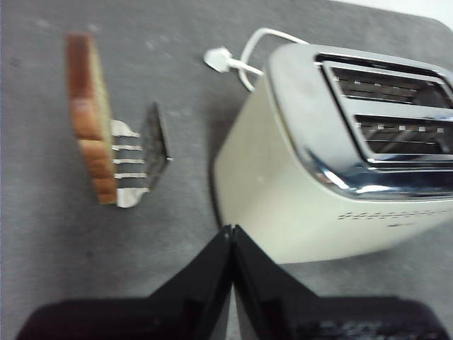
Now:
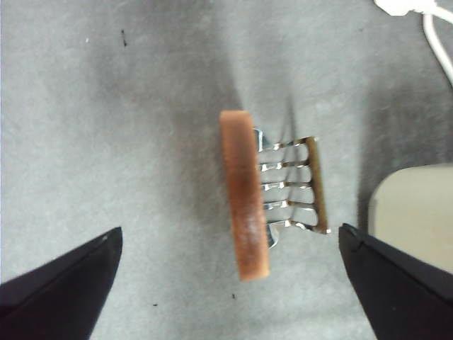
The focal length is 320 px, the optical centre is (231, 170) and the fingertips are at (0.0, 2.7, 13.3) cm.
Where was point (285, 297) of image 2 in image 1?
[144, 253]
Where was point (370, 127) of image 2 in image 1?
[212, 129]
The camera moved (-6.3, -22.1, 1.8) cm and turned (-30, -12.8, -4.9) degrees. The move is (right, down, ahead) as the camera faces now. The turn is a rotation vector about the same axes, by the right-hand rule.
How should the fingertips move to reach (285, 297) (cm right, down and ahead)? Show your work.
Same point in image 1: (144, 253)
Lens distortion: small
Corrected for the turn = (144, 253) rotated by (30, 12.8, 4.9) degrees = (219, 76)
Parallax in y = 76 - 297 = -221 px
Pixels from centre = 76 - 170 = -94 px
Depth = (focal length * move down - pixels from centre * move ahead) / parallax = (320 * (-22.1) - (-94) * 1.8) / (-221) = (-7072 - (-169.2)) / (-221) = -6902.8 / (-221) = 31.2 cm
Right of the camera = (x - centre x) * depth / focal length = (285 - 231) * 31.2 / 320 = 5.3 cm
Down from the camera = (y - centre y) * depth / focal length = (297 - 170) * 31.2 / 320 = 12.4 cm
From the fingertips = (right, down, depth) - fingertips = (5.3, 12.4, 31.2) - (0.0, 2.7, 13.3) = (5.3, 9.7, 17.9) cm
Would closing now pinch that exact spot? no
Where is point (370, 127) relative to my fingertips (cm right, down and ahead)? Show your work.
Same point in image 1: (212, 129)
Lens distortion: small
Corrected for the turn = (212, 129) rotated by (30, 12.8, 4.9) degrees = (303, -75)
Parallax in y = -75 - 127 = -202 px
Pixels from centre = -75 - 170 = -245 px
Depth = (focal length * move down - pixels from centre * move ahead) / parallax = (320 * (-22.1) - (-245) * 1.8) / (-202) = (-7072 - (-441)) / (-202) = -6631 / (-202) = 32.8 cm
Right of the camera: about 14.1 cm
Down from the camera: about -4.3 cm
From the fingertips = (right, down, depth) - fingertips = (14.1, -4.3, 32.8) - (0.0, 2.7, 13.3) = (14.1, -7.0, 19.5) cm
Would closing now pinch that exact spot? no
